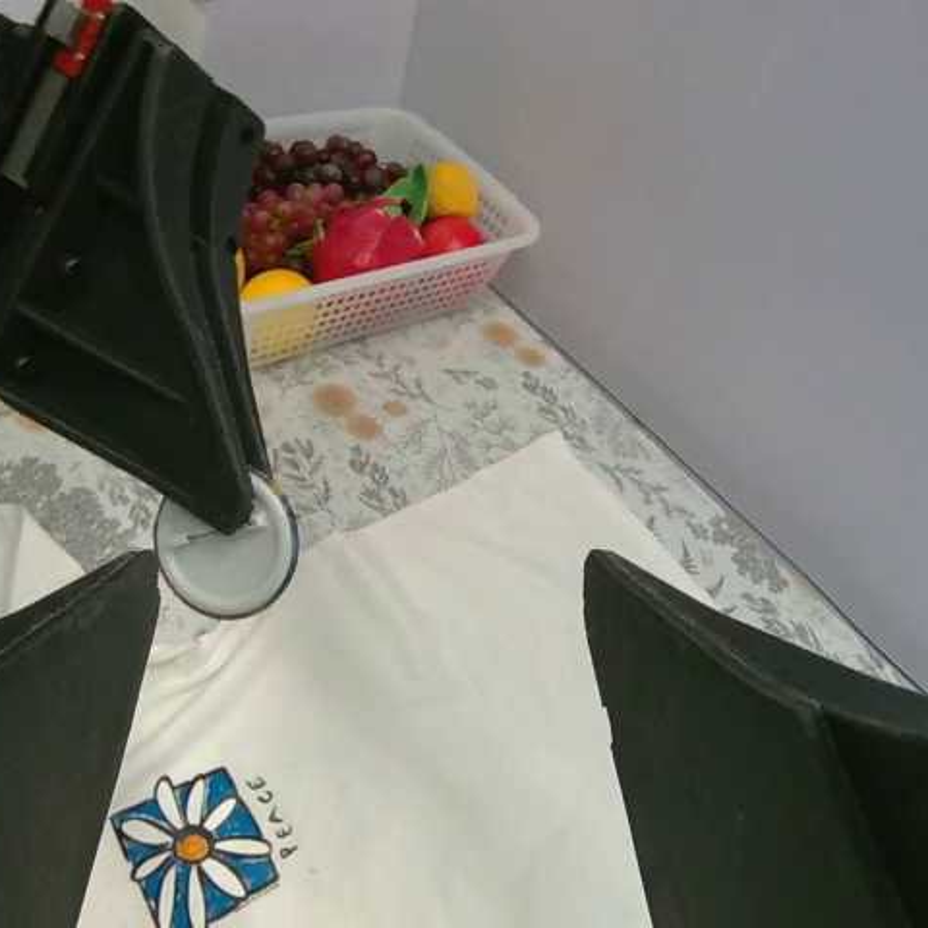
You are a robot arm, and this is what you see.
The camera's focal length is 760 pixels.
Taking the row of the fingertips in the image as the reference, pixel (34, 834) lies below it.
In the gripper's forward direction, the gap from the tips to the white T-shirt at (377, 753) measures 9.0 cm.
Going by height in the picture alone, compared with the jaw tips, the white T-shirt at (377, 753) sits lower.
